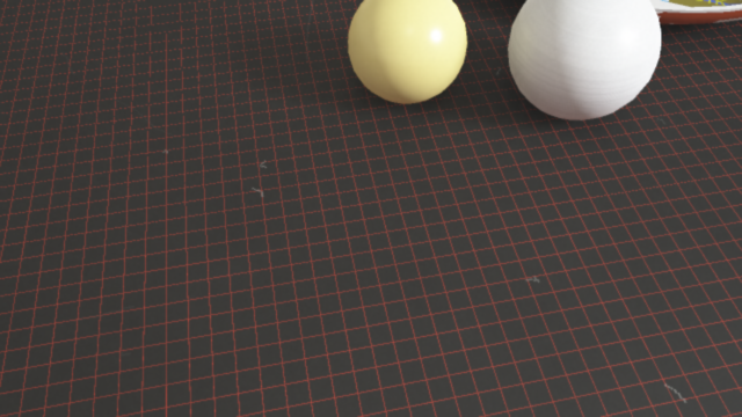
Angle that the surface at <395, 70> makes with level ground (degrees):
77 degrees
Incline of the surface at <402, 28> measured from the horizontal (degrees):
39 degrees
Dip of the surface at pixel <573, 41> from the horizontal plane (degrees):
50 degrees
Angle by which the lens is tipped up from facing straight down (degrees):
38 degrees
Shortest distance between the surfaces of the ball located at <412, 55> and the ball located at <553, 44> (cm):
1.9 centimeters
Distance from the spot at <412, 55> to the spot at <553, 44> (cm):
6.0 centimeters
